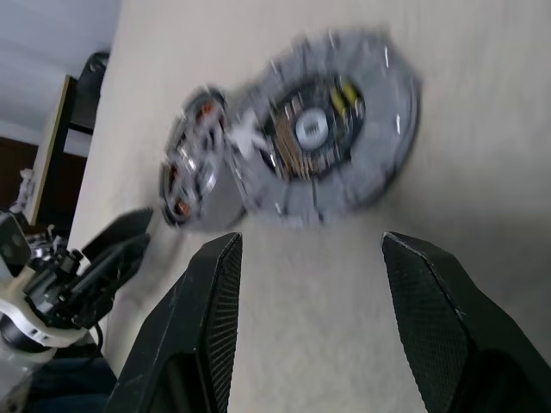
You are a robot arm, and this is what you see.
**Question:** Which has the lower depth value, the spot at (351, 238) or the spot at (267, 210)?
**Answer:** spot at (351, 238)

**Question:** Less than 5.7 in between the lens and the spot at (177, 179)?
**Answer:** no

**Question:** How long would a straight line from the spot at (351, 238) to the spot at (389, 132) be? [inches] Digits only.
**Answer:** 1.8

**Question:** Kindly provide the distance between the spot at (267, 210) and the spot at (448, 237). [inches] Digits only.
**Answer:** 3.3

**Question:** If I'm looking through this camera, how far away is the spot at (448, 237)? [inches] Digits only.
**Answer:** 4.4

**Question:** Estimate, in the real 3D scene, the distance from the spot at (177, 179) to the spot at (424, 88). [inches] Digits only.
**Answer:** 6.4

